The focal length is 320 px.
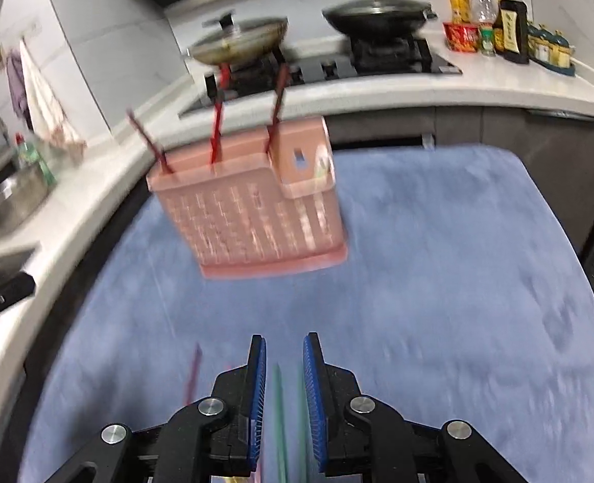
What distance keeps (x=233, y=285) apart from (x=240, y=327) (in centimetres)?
6.2

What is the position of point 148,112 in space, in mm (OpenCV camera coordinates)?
(-464, -421, 870)

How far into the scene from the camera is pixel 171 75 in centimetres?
101.5

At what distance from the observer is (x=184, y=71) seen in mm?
1102

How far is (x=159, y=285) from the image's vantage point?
0.402 metres

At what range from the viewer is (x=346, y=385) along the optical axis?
0.087m

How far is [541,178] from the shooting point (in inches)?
26.19

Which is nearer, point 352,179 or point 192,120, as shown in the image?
point 352,179

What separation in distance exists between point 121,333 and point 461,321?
401 millimetres

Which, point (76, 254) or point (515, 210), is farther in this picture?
point (76, 254)

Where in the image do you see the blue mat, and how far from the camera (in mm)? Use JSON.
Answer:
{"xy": [458, 281], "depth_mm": 301}

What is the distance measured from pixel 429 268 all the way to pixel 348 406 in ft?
0.921

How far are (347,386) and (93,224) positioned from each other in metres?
0.596

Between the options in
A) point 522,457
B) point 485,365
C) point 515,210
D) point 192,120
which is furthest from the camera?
point 192,120

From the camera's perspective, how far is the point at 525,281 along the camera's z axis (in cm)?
27.6

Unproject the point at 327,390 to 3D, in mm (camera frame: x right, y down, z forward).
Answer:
(9, 43, 84)

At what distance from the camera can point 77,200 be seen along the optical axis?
0.581m

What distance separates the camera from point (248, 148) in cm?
32.6
